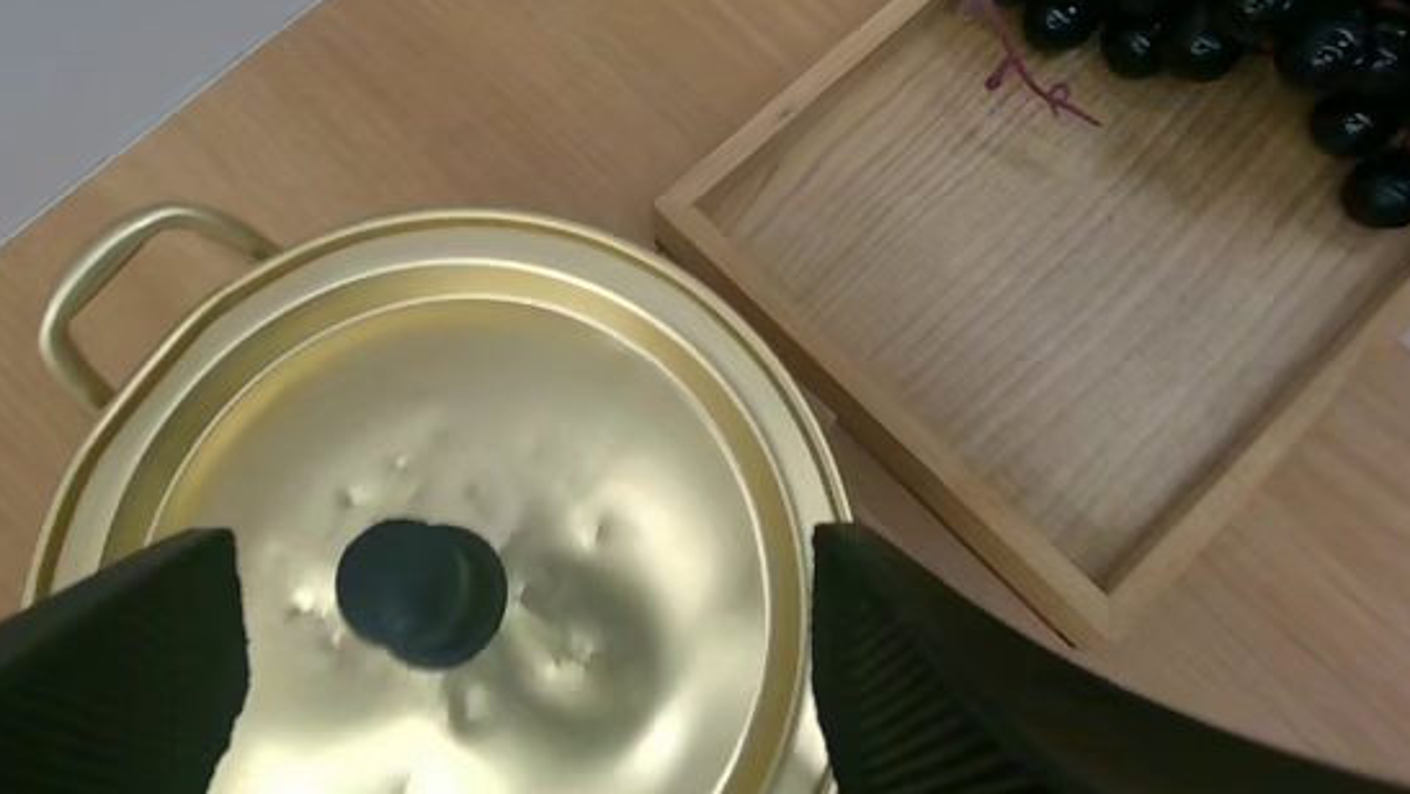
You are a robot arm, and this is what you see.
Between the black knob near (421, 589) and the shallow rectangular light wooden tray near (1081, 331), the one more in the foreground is the black knob.
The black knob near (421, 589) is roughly 33 mm across.
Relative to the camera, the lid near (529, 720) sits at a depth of 189 mm.
